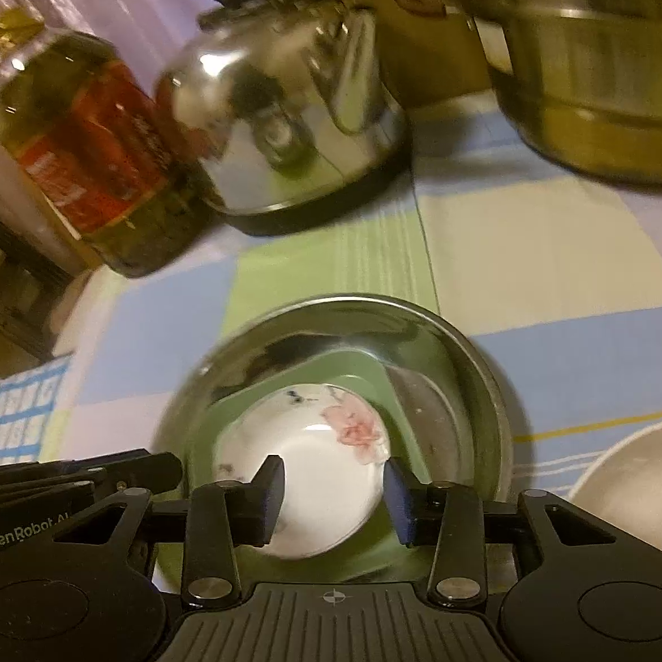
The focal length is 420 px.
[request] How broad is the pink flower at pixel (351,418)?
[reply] Around 0.025 m
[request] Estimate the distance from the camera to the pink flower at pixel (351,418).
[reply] Around 0.233 m
